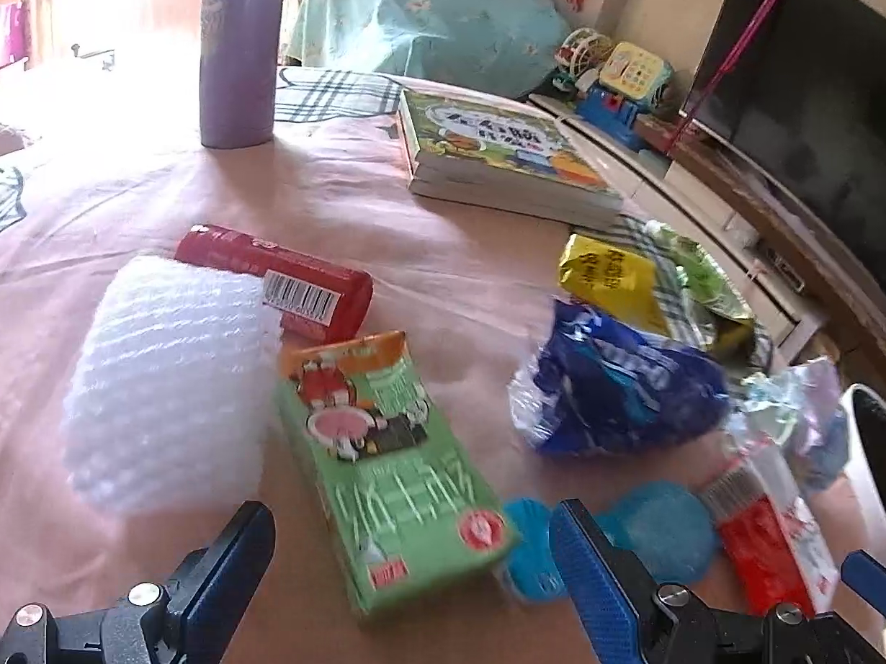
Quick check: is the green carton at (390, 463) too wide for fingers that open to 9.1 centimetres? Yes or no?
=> no
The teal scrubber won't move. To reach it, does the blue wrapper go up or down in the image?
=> down
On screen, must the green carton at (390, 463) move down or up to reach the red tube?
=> up
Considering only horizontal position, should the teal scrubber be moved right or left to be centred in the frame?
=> left
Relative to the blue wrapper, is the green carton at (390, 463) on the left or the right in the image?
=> left
